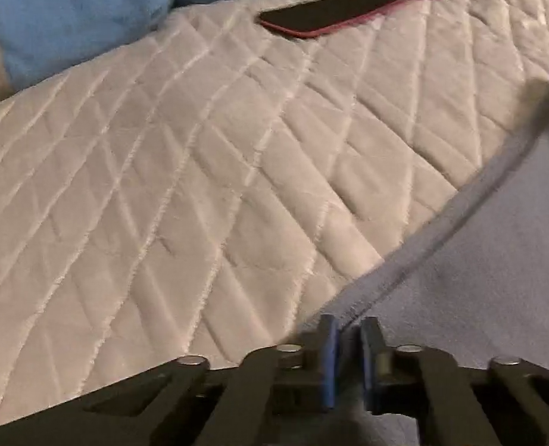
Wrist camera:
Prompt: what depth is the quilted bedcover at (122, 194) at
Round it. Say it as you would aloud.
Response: Twenty-five centimetres.

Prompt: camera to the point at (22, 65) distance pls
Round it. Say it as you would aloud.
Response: Thirty-three centimetres.

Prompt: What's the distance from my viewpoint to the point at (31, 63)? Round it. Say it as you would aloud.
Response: Thirty-four centimetres.

